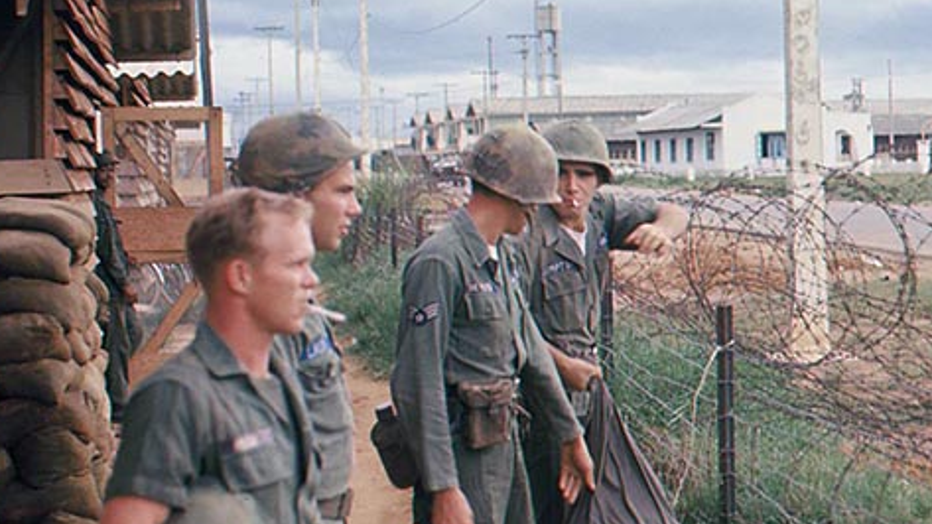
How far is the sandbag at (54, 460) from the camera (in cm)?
476.2
